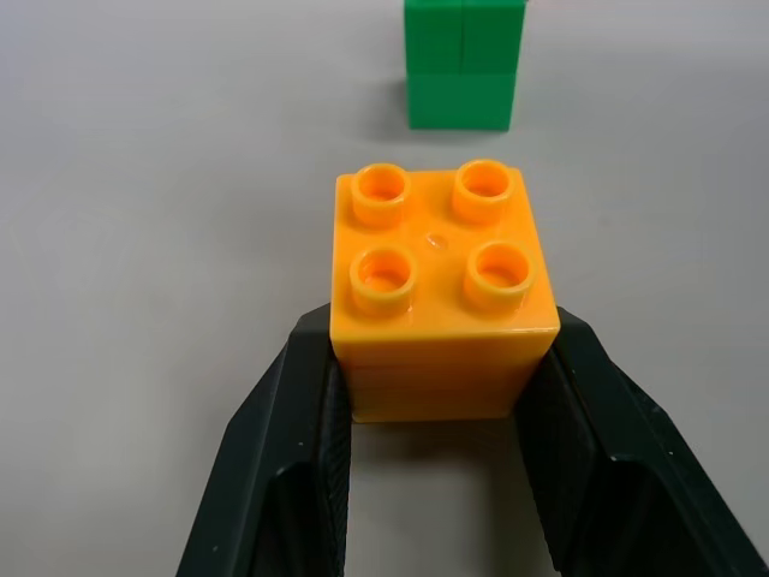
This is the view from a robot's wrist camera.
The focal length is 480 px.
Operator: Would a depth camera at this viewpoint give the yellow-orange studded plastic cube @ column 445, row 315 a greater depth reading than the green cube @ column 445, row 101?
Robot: no
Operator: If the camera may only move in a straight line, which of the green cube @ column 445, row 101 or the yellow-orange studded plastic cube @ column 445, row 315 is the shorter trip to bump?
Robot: the yellow-orange studded plastic cube
